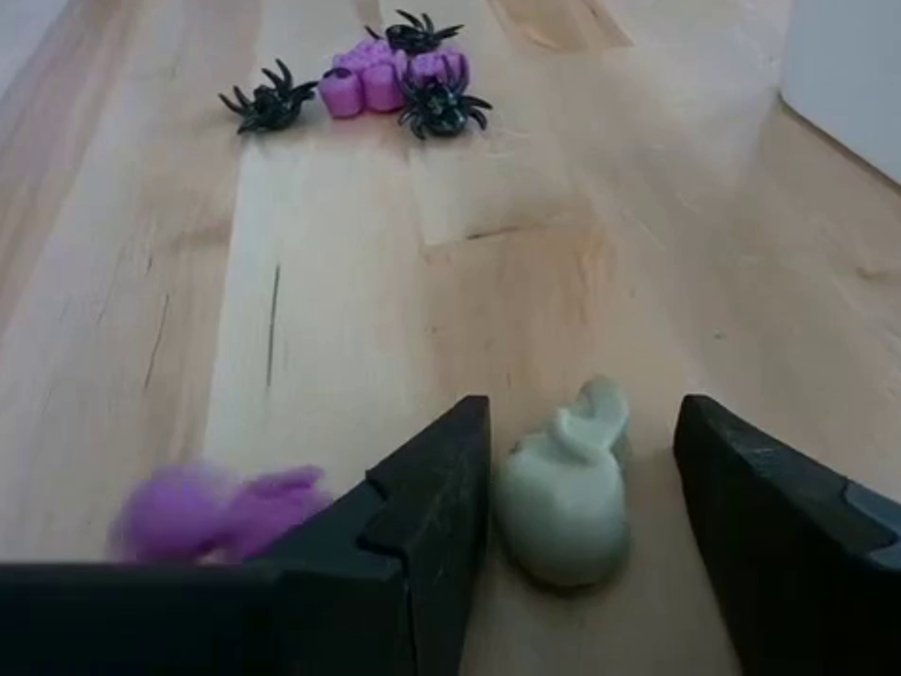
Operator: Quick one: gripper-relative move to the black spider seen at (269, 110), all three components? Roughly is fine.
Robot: 92 mm left, 53 mm up and 98 mm forward.
